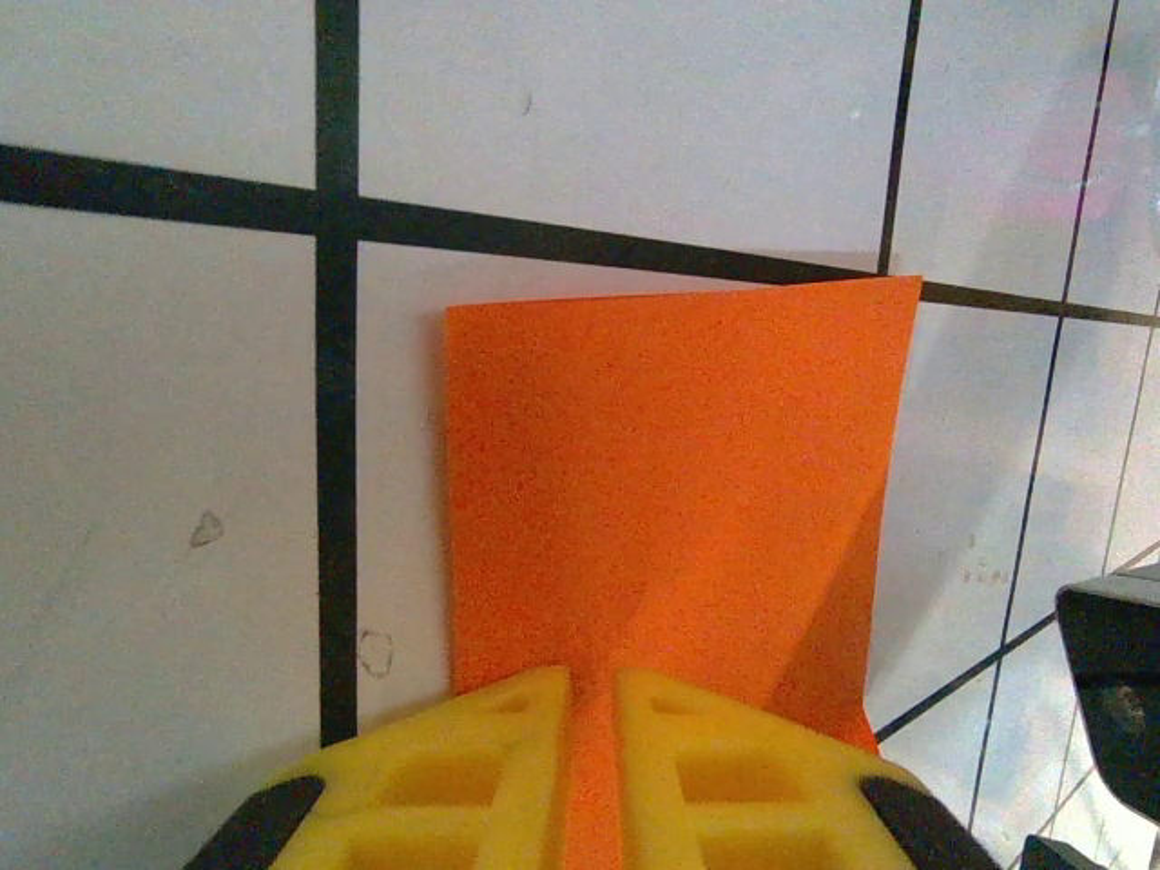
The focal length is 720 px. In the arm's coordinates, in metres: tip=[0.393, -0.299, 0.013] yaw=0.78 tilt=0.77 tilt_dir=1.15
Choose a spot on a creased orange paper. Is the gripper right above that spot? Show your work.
Creased orange paper: at (666, 461)
Going straight down, the gripper lands at: (579, 695)
Error right in the image ≈ 0.015 m
Error up in the image ≈ 0.029 m
Image right, in the arm's axes = (cos(yaw), sin(yaw)) = (cos(0.78), sin(0.78)) = (0.711, 0.703)
Image up, in the arm's axes = (-sin(yaw), cos(yaw)) = (-0.703, 0.711)
Move = error right × image right + error up × image up = 0.015 × (0.711, 0.703) + 0.029 × (-0.703, 0.711) = (-0.010, 0.031) m
Goal = tip + move = (0.393, -0.299) + (-0.010, 0.031) = (0.383, -0.268) m
Distance to move = √((-0.010)² + 0.031²) = 0.033 m
Lined up (within 0.02 m)? 0.033 ≥ 0.02, so no
